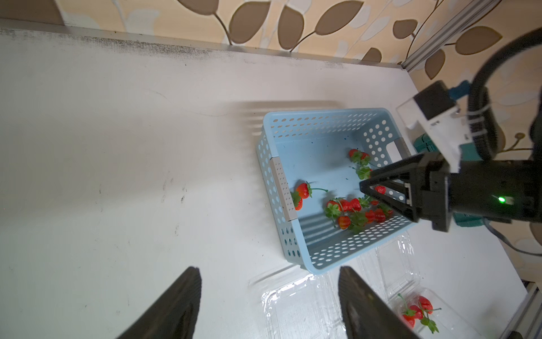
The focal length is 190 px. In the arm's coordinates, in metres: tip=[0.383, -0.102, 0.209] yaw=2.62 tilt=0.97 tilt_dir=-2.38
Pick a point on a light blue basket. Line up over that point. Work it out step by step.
Light blue basket: at (307, 140)
Going straight down, the gripper lands at: (216, 267)
Offset right in the picture ≈ 0.156 m
Offset up in the picture ≈ 0.220 m
Picture right, in the arm's axes = (cos(yaw), sin(yaw)) = (cos(2.62), sin(2.62)) = (-0.867, 0.498)
Picture up, in the arm's axes = (-sin(yaw), cos(yaw)) = (-0.498, -0.867)
Move = offset right × picture right + offset up × picture up = 0.156 × (-0.867, 0.498) + 0.220 × (-0.498, -0.867) = (-0.245, -0.113) m
Goal = tip + move = (0.383, -0.102) + (-0.245, -0.113) = (0.138, -0.215) m
Distance to move = √((-0.245)² + (-0.113)²) = 0.270 m
Lined up before the move (within 0.02 m)? 0.270 ≥ 0.02, so no
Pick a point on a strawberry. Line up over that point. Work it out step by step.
Strawberry: at (343, 219)
Going straight down, the gripper lands at: (216, 267)
Offset right in the picture ≈ 0.213 m
Offset up in the picture ≈ 0.073 m
Picture right, in the arm's axes = (cos(yaw), sin(yaw)) = (cos(2.62), sin(2.62)) = (-0.867, 0.498)
Picture up, in the arm's axes = (-sin(yaw), cos(yaw)) = (-0.498, -0.867)
Move = offset right × picture right + offset up × picture up = 0.213 × (-0.867, 0.498) + 0.073 × (-0.498, -0.867) = (-0.221, 0.043) m
Goal = tip + move = (0.383, -0.102) + (-0.221, 0.043) = (0.162, -0.059) m
Distance to move = √((-0.221)² + 0.043²) = 0.225 m
Lined up before the move (within 0.02 m)? 0.225 ≥ 0.02, so no
